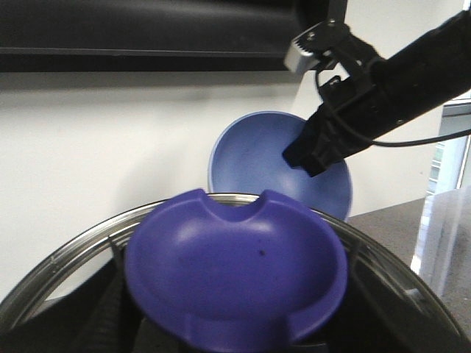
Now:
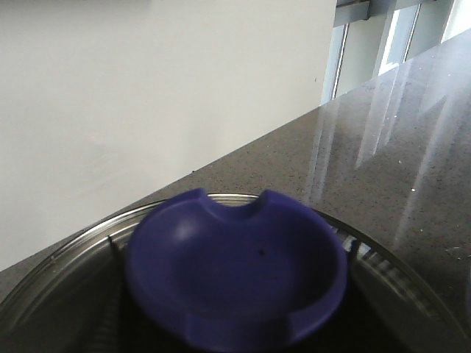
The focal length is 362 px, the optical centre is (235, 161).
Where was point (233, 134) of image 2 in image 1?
hidden
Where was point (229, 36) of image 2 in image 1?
hidden
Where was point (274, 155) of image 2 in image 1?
[376, 228]
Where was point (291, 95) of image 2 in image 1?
[396, 182]
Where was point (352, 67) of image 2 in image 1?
out of view
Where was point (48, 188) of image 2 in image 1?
hidden
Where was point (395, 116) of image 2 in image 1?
out of view
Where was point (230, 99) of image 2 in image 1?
hidden
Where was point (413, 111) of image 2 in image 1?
out of view
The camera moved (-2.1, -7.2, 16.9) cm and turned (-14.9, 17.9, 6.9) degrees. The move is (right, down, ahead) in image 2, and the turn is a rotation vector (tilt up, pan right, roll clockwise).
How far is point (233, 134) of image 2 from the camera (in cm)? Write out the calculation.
In image 1: hidden, so can't triangulate
Estimated depth ≈ 57.4 cm
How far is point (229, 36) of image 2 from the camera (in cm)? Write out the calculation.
In image 1: hidden, so can't triangulate
Estimated depth ≈ 47.9 cm
